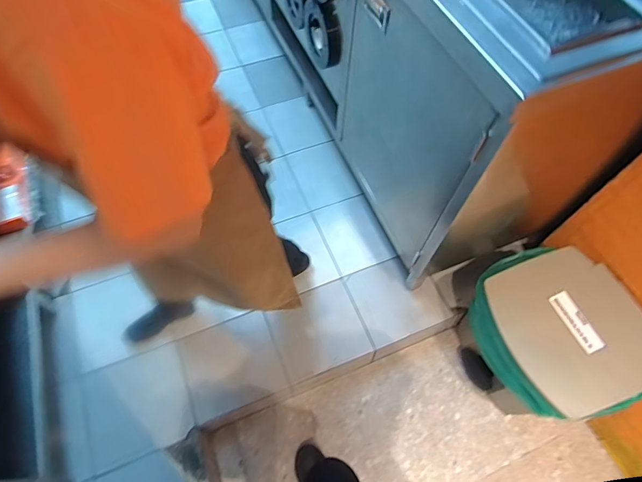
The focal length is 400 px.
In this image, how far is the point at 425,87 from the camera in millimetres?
867

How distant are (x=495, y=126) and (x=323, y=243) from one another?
843 millimetres

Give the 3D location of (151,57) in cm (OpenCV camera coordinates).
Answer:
(-13.4, -14.5, 31.4)

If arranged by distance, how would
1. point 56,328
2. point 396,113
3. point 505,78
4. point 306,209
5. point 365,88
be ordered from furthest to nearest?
point 306,209 > point 56,328 > point 365,88 > point 396,113 > point 505,78

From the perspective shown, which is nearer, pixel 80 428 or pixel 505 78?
pixel 505 78

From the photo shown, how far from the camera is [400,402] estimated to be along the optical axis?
1350 millimetres

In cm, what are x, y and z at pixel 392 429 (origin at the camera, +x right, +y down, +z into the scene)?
(23.4, 61.9, 131.4)

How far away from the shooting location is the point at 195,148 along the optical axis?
1.321 feet

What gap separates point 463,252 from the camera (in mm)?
1561

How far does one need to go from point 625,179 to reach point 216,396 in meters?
1.284

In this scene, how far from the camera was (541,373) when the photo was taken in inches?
40.53

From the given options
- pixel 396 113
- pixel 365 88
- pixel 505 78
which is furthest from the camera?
pixel 365 88

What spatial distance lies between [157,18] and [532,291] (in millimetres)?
1143

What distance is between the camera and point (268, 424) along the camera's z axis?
126.7 cm

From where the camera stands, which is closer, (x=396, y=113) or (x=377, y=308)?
(x=396, y=113)

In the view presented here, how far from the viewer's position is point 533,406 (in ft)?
3.528

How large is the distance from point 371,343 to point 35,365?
969 millimetres

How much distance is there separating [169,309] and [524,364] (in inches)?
41.52

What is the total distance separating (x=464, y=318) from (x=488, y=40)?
957 millimetres

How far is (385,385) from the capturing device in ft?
4.519

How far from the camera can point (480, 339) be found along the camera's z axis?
3.930 feet

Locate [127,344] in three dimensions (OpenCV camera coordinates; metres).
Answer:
(-0.611, 0.327, 1.257)

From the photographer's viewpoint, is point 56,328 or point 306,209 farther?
point 306,209
